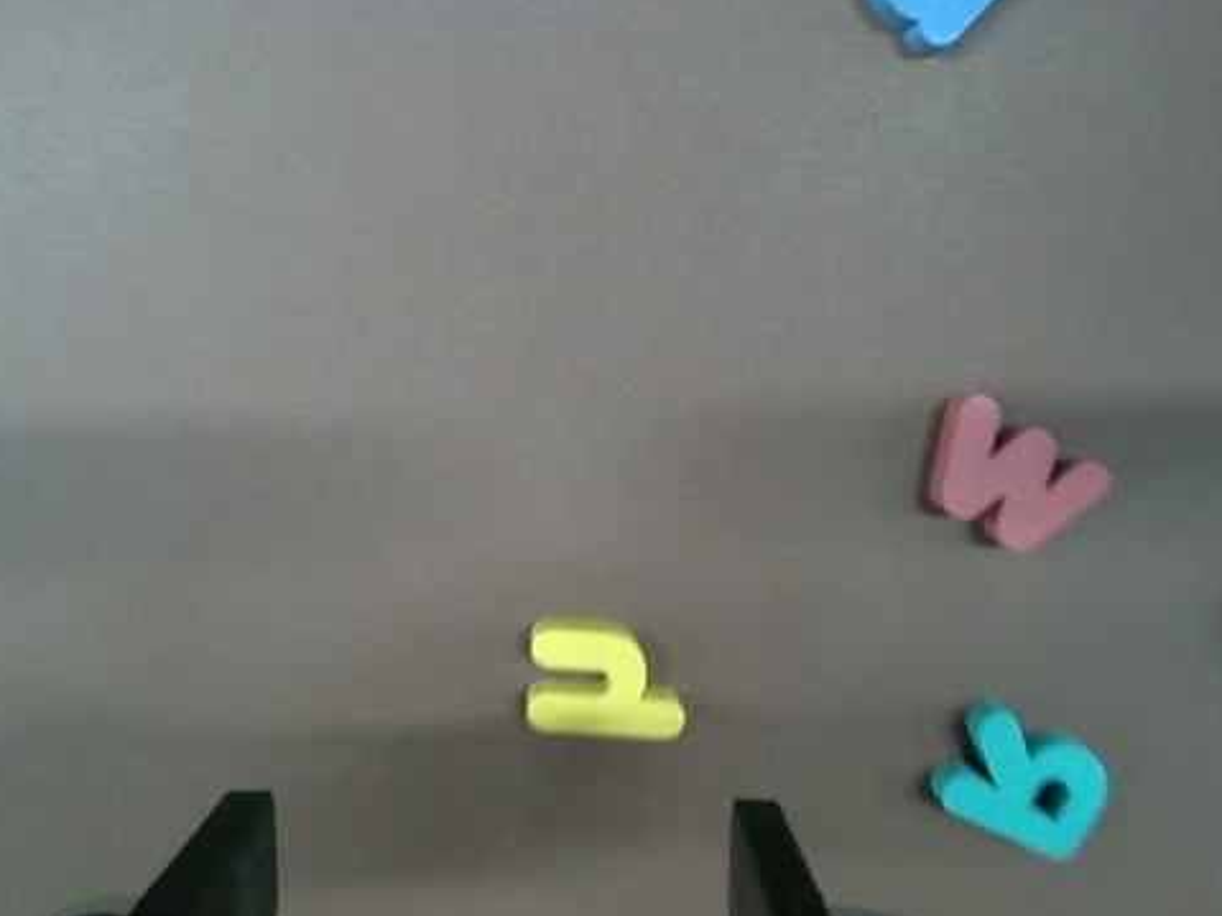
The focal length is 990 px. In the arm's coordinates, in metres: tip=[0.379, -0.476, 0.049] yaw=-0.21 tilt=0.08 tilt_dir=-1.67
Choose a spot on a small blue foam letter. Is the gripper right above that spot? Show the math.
Small blue foam letter: at (932, 14)
Going straight down, the gripper lands at: (515, 726)
Offset right in the picture ≈ 0.083 m
Offset up in the picture ≈ 0.145 m
Picture right, in the arm's axes = (cos(yaw), sin(yaw)) = (cos(-0.21), sin(-0.21)) = (0.978, -0.208)
Picture up, in the arm's axes = (-sin(yaw), cos(yaw)) = (0.208, 0.978)
Move = offset right · picture right + offset up · picture up = 0.083 · (0.978, -0.208) + 0.145 · (0.208, 0.978) = (0.111, 0.125) m
New position = tip + move = (0.379, -0.476) + (0.111, 0.125) = (0.490, -0.351) m
Distance to move = √(0.111² + 0.125²) = 0.167 m
Lined up (within 0.02 m)? 0.167 ≥ 0.02, so no
